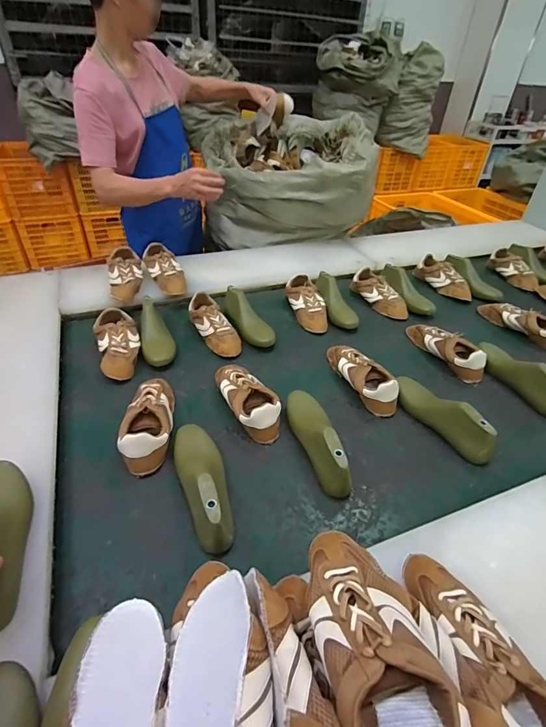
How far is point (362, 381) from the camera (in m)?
0.86
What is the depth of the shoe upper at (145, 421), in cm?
75.5
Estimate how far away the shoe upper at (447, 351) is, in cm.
99.9
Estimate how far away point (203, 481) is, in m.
0.61
